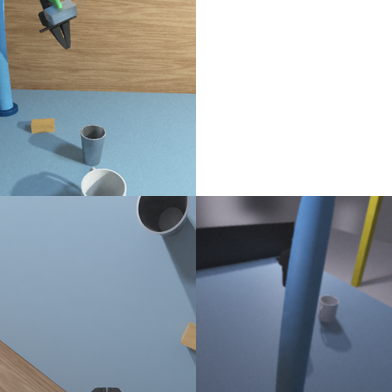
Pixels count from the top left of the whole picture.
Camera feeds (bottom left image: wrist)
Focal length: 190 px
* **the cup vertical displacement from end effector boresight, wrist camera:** Up by 15.2 centimetres.
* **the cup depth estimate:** 33.6 centimetres.
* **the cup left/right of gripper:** Right.
